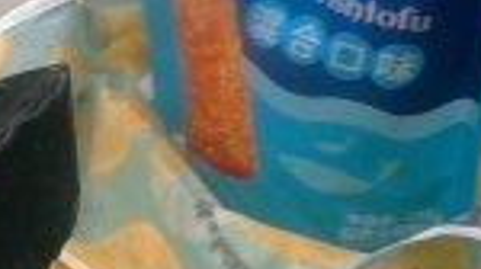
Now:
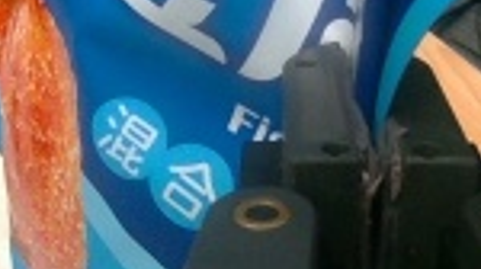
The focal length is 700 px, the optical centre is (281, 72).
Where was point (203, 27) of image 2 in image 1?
moved
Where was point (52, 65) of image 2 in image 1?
moved
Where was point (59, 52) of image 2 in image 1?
moved
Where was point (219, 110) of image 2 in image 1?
moved
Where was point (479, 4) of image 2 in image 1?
out of view
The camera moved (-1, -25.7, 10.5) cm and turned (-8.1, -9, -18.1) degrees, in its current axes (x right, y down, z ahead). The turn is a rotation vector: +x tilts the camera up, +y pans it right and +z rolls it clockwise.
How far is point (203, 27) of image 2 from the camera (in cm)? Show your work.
In image 1: it moved, so can't triangulate
Estimated depth ≈ 10.0 cm
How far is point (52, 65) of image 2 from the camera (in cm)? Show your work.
In image 1: it moved, so can't triangulate
Estimated depth ≈ 12.8 cm
